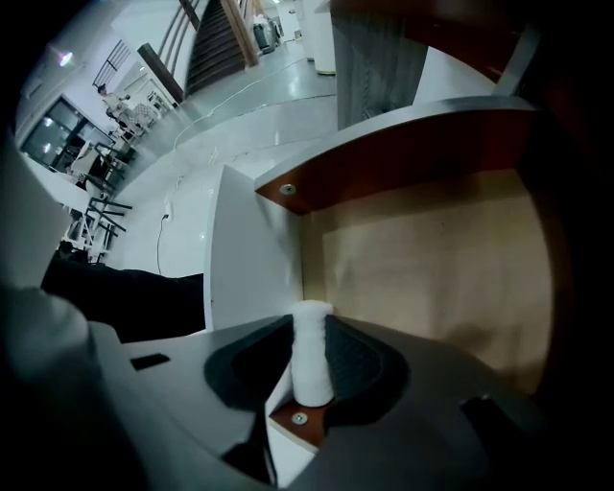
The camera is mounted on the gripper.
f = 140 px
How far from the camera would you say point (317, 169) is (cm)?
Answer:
8.7 cm
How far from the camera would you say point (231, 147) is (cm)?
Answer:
85.3 cm
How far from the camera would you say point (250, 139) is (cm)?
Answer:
82.7 cm
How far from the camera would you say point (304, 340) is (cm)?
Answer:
10.5 cm
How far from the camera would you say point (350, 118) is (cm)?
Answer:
56.1 cm
